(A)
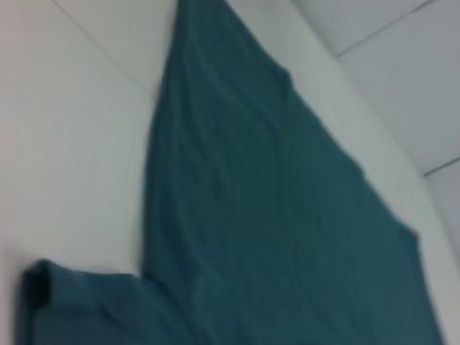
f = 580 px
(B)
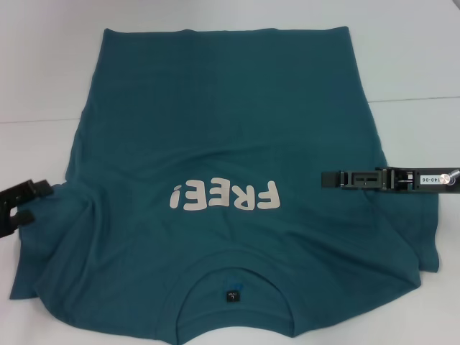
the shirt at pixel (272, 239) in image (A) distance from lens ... 45.6 cm
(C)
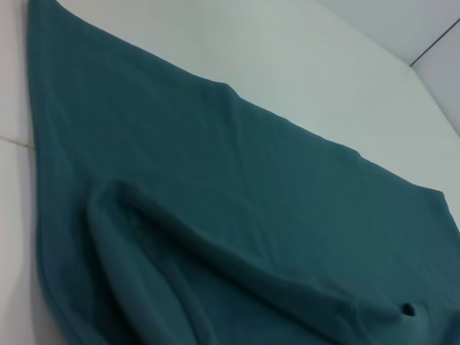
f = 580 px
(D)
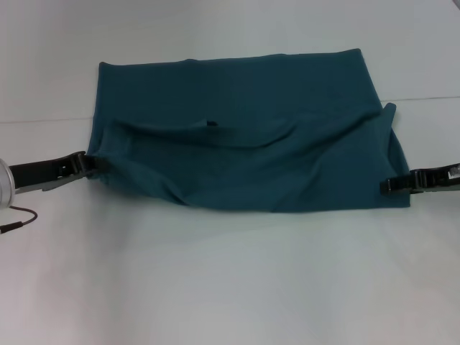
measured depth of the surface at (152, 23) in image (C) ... 52.4 cm
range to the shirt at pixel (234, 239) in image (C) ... 38.8 cm
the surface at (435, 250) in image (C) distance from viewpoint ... 60.9 cm
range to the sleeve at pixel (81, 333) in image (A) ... 24.4 cm
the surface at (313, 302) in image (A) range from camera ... 46.1 cm
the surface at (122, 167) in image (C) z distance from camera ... 35.9 cm
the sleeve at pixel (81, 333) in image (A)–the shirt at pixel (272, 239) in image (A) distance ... 23.3 cm
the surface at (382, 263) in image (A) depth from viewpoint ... 68.1 cm
